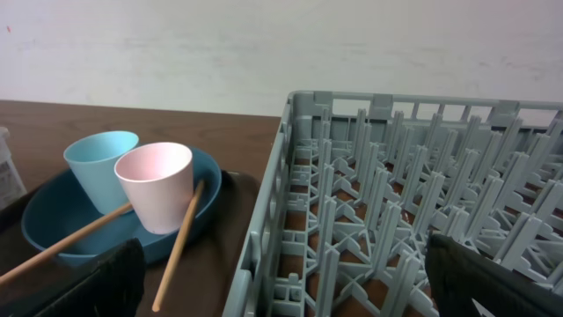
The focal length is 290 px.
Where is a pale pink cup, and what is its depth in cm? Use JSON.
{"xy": [155, 167], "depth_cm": 32.9}
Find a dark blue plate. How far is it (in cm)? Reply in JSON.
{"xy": [62, 210], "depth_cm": 32.4}
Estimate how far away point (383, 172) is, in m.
0.274
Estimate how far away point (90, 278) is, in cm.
7.0
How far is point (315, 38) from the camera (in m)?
0.538
